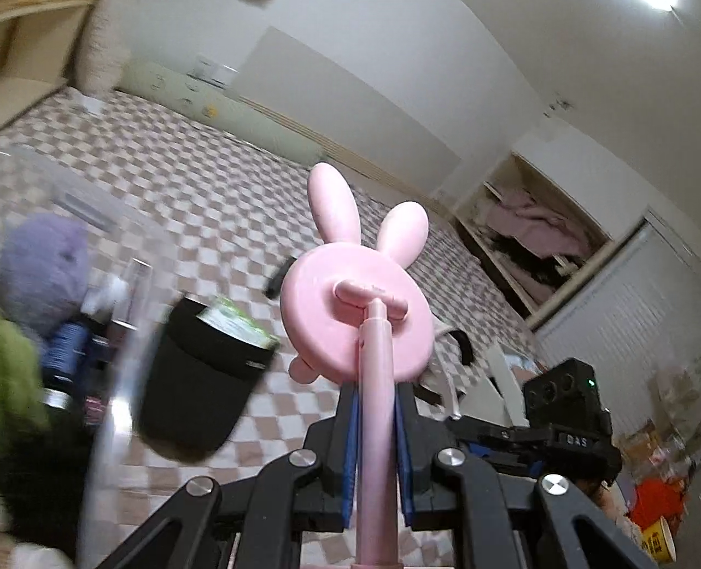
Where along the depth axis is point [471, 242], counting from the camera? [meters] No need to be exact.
1.81m
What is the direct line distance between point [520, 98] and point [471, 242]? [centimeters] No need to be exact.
88cm
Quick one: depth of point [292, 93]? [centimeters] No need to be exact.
117cm
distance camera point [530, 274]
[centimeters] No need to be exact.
156cm
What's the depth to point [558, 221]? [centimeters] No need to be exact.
142cm
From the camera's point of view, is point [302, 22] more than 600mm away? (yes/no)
Yes
